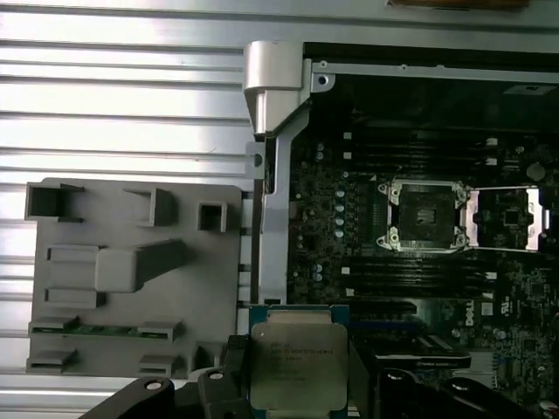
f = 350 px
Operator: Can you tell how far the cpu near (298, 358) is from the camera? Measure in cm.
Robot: 15.1 cm.
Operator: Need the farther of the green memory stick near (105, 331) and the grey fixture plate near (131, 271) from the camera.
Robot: The green memory stick.
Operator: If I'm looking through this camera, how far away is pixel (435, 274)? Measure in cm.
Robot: 35.8 cm.
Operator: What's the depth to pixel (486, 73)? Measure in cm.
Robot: 21.3 cm.
